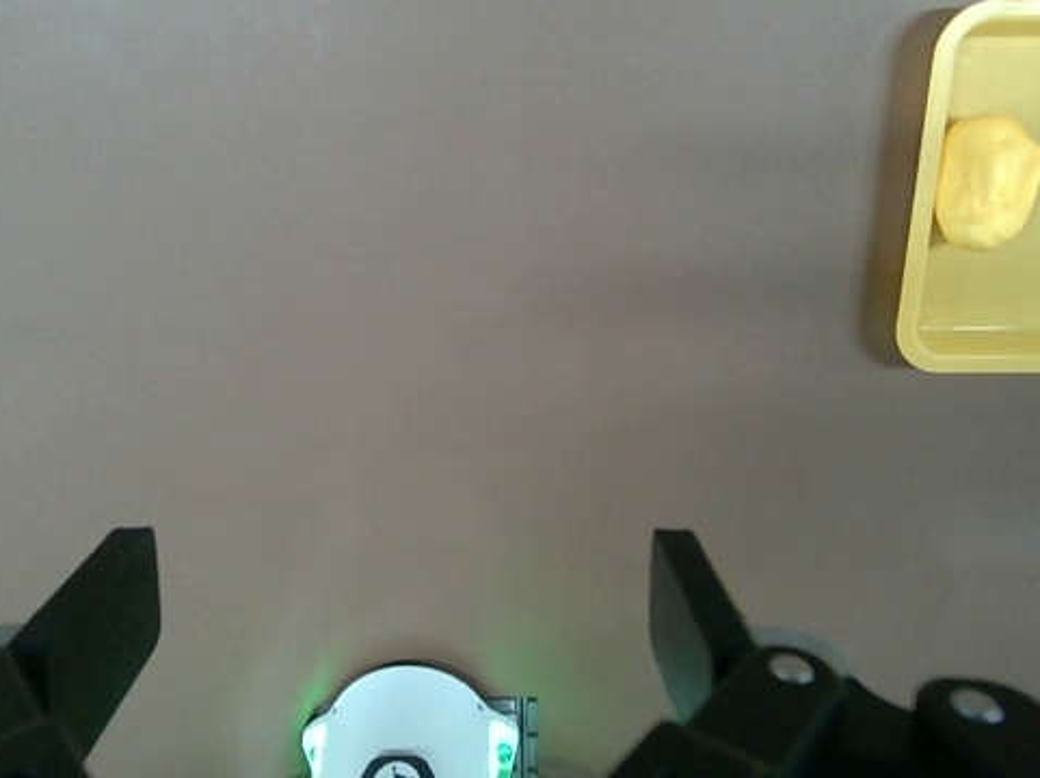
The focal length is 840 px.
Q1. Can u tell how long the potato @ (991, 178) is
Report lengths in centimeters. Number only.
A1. 9.1

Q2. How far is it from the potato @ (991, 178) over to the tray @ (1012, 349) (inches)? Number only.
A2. 5.6

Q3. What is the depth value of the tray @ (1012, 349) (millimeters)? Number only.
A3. 616

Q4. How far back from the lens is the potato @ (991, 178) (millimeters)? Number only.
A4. 564

